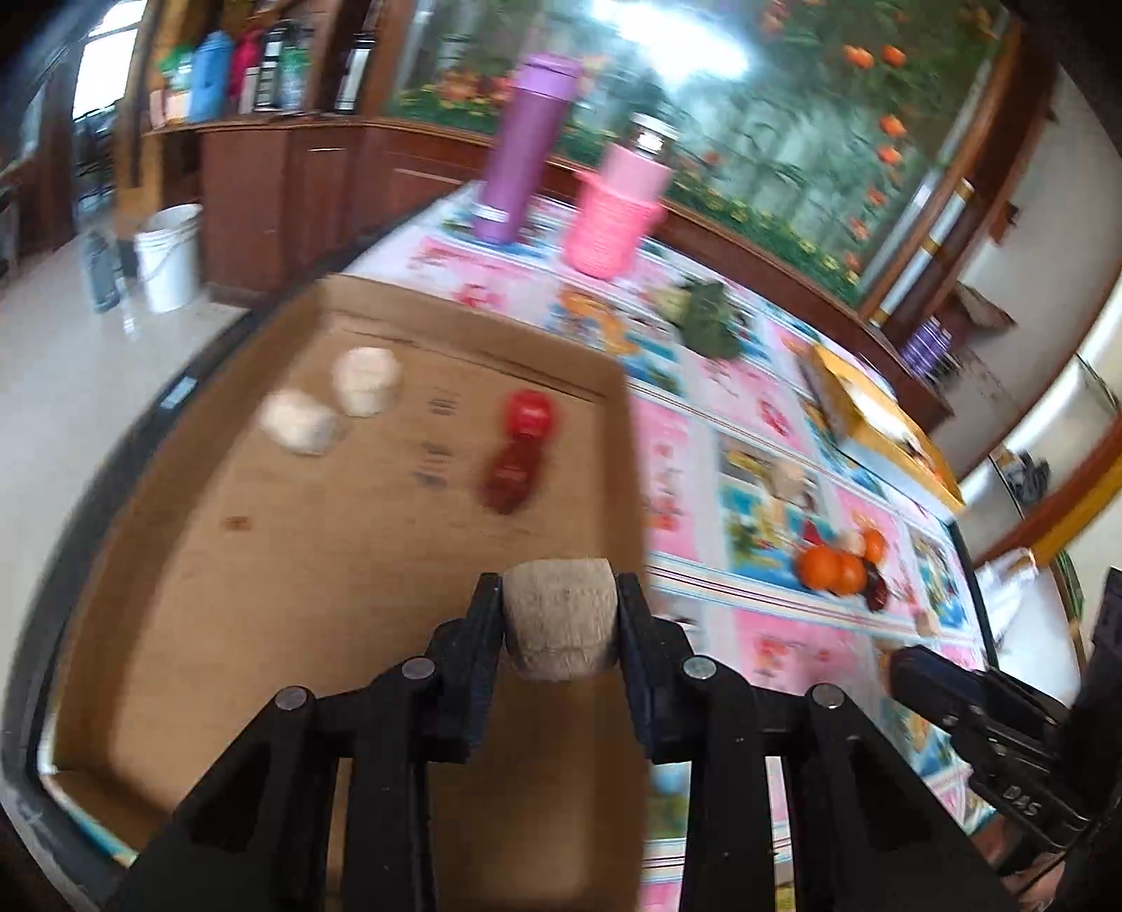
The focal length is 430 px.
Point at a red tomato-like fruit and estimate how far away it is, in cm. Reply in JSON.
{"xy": [531, 414], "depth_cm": 22.2}
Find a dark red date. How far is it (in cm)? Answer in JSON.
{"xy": [512, 478], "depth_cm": 19.3}
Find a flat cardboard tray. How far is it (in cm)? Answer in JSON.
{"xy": [281, 562], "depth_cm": 15.0}
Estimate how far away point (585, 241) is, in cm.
40.2
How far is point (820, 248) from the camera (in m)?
1.14
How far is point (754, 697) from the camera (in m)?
0.07
